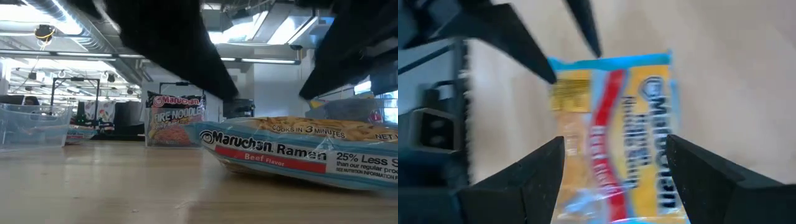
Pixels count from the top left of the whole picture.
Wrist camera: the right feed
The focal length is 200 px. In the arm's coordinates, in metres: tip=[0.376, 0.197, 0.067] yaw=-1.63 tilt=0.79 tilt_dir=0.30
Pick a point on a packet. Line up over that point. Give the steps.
Packet: pixel (616, 137)
Where the gripper would land: (630, 157)
Error right in the image ≈ -0.010 m
Error up in the image ≈ 0.015 m
Image right, in the arm's axes = (cos(yaw), sin(yaw)) = (cos(-1.63), sin(-1.63)) = (-0.059, -0.998)
Image up, in the arm's axes = (-sin(yaw), cos(yaw)) = (0.998, -0.059)
Move = error right × image right + error up × image up = -0.010 × (-0.059, -0.998) + 0.015 × (0.998, -0.059) = (0.016, 0.009) m
Target = tip + move = (0.376, 0.197) + (0.016, 0.009) = (0.392, 0.206) m
Length of the move = √(0.016² + 0.009²) = 0.018 m
Lined up already (within 0.02 m)? 0.018 < 0.02, so yes
